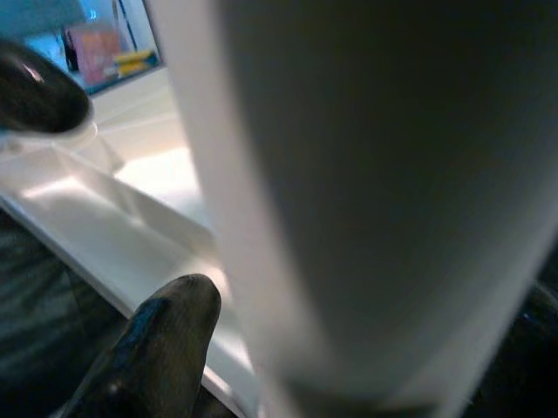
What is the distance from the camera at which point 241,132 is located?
0.07m

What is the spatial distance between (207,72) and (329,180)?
0.04m

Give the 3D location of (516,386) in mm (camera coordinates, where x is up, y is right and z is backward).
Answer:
(-33, 43, -63)

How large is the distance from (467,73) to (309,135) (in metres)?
0.03

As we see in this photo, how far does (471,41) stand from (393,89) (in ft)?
0.04

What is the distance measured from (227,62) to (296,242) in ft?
0.12

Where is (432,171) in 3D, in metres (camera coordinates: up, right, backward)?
(0.006, 0.028, -0.065)

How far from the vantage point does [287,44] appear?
5.0 cm

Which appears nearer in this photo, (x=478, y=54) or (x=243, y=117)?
(x=478, y=54)

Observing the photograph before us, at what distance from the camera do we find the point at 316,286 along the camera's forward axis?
6.3 cm

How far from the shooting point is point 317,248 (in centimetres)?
6.3

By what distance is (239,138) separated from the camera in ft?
0.24

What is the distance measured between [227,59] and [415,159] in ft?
0.13

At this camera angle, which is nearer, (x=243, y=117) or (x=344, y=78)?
(x=344, y=78)

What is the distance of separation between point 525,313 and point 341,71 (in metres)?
0.05

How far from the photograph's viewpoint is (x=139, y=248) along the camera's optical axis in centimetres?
21.3

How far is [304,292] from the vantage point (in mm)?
63

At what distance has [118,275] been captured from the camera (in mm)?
197

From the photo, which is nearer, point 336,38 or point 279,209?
point 336,38

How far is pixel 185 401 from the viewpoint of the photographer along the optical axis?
6.9cm

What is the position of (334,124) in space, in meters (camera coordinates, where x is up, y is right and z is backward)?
(0.012, 0.008, -0.054)
